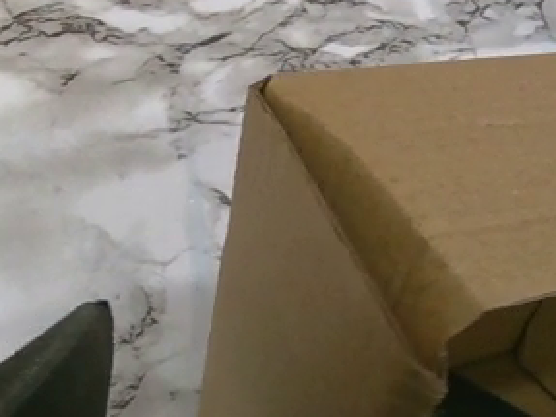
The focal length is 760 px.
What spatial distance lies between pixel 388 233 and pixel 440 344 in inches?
0.69

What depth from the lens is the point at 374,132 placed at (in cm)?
11.8

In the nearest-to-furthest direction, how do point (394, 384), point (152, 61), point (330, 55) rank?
point (394, 384) → point (152, 61) → point (330, 55)

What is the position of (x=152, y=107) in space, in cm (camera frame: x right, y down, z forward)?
(-4.2, -3.3, 25.1)

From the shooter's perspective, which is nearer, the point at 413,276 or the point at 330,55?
the point at 413,276

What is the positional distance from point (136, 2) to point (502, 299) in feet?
0.657

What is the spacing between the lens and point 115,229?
0.235m

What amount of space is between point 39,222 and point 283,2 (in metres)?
0.121

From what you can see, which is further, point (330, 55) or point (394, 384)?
point (330, 55)

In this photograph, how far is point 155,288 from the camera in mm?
233

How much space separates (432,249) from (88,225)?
0.504ft

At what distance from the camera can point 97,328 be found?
0.432ft

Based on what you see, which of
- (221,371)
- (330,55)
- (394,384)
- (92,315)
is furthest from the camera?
(330,55)

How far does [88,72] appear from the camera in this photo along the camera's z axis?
24.8cm

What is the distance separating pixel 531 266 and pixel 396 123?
32 millimetres

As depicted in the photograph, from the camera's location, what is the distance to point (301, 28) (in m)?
0.281

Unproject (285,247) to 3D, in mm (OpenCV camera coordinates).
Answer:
(1, 6, 124)

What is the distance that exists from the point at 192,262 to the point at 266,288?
108mm

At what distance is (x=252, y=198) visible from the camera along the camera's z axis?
0.132 m

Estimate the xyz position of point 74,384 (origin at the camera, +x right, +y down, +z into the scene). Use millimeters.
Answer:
(-31, 27, 115)

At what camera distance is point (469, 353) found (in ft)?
0.719

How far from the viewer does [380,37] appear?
291mm

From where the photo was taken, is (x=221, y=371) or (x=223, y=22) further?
(x=223, y=22)
